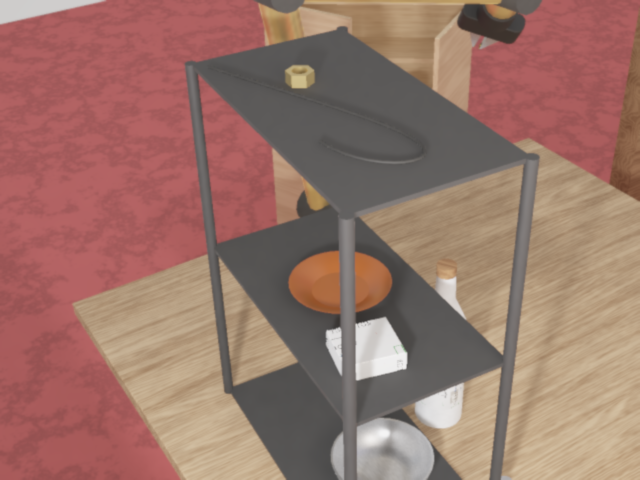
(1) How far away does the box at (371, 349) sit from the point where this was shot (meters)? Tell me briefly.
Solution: Estimated at 1.17 m.
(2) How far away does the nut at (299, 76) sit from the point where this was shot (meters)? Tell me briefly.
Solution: Estimated at 1.17 m.
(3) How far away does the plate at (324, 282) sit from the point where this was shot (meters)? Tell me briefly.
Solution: Estimated at 1.33 m.
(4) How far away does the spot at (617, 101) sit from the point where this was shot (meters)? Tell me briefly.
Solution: Estimated at 4.36 m.
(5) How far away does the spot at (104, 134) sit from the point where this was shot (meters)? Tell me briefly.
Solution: Estimated at 4.24 m.
